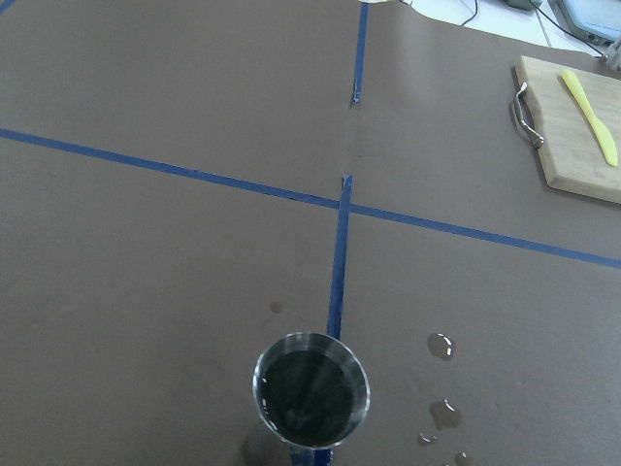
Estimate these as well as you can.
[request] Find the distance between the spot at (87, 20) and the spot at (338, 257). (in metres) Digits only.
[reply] 0.405
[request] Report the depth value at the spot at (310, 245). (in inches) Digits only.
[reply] 14.7
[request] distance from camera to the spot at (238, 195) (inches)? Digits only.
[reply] 15.4
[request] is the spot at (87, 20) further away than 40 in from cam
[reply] No
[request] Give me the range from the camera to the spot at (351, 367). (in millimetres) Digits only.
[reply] 202
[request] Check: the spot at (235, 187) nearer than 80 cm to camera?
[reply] Yes
